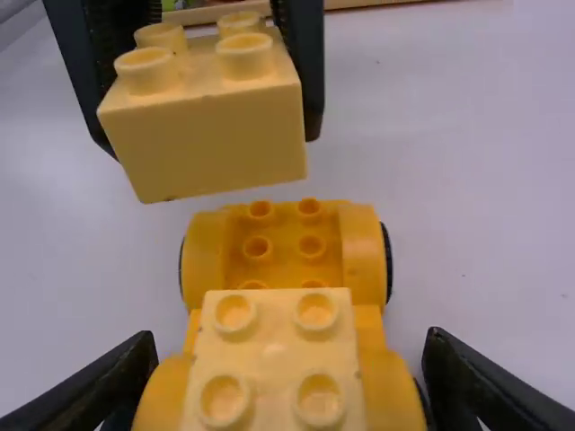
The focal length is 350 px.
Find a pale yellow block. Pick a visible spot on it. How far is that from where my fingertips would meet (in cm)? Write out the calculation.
Where the fingertips would meet: at (291, 348), depth: about 9.5 cm
Pale yellow block: at (276, 365), depth: about 6.3 cm
Ahead = object depth - fingertip depth = 6.3 - 9.5 = -3.2 cm
Right of the fingertips: about -0.3 cm
Down from the fingertips: about -0.8 cm
Distance = sqrt(ahead^2 + right^2 + down^2) = sqrt((-3.2)^2 + (-0.3)^2 + (-0.8)^2) = 3.3 cm
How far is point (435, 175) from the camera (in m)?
0.158
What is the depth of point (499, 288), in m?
0.116
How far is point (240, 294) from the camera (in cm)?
7.2
